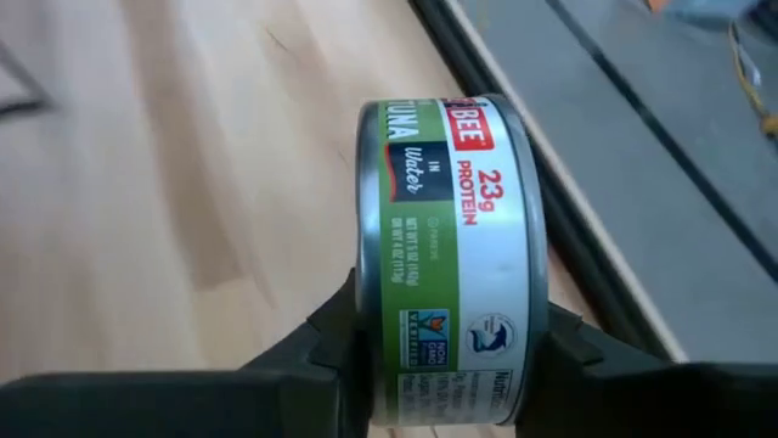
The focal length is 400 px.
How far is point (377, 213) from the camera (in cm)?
7.4
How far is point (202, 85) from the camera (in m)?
0.280
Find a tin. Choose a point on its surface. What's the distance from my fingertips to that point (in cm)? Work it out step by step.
Where the fingertips would meet: pixel (432, 290), depth ~ 10.9 cm
Tin: pixel (452, 280), depth ~ 7.1 cm
Forward = object depth - fingertip depth = 7.1 - 10.9 = -3.8 cm
Right of the fingertips ~ 0.0 cm
Down from the fingertips ~ -0.8 cm
Total distance = sqrt(forward**2 + right**2 + down**2) = sqrt((-3.8)**2 + 0.0**2 + (-0.8)**2) = 3.9 cm
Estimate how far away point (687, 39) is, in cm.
182.3
